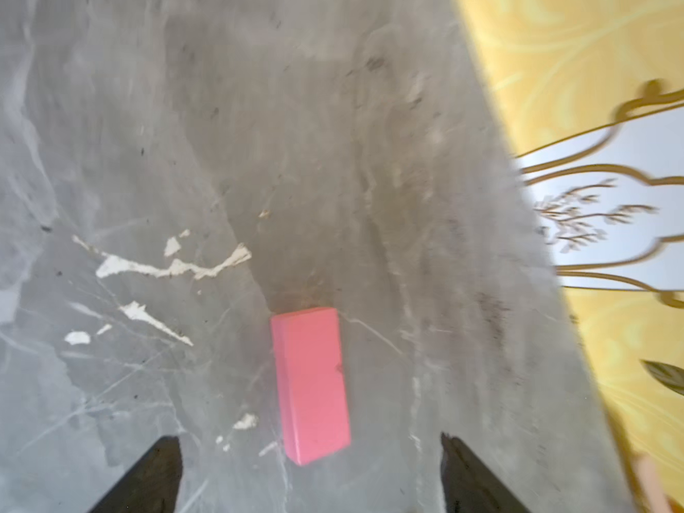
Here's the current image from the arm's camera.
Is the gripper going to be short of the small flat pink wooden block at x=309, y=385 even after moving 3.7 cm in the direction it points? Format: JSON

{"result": true}

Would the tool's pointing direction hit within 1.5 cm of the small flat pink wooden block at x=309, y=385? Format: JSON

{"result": false}

